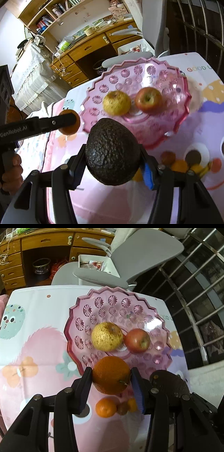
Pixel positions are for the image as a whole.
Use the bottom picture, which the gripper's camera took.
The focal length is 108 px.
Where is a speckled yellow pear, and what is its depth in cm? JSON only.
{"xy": [106, 336], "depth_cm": 22.0}
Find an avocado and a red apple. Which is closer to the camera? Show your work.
Avocado: pixel (168, 382), depth ≈ 12.8 cm
Red apple: pixel (137, 340), depth ≈ 25.1 cm
Compare the depths: 12.8 < 25.1
Answer: avocado
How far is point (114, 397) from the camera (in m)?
0.240
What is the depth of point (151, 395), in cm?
7.1
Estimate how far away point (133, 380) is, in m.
0.105
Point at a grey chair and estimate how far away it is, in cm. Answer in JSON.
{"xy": [128, 259], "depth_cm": 48.6}
